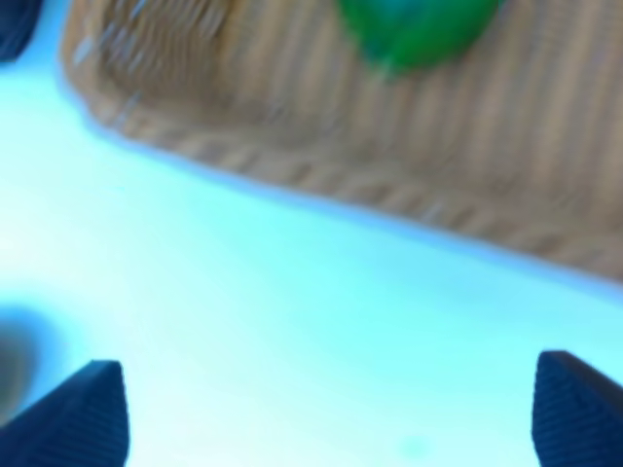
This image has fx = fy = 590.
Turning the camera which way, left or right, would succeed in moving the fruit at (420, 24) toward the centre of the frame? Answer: right
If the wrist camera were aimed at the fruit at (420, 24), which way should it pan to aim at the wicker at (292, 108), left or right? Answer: left
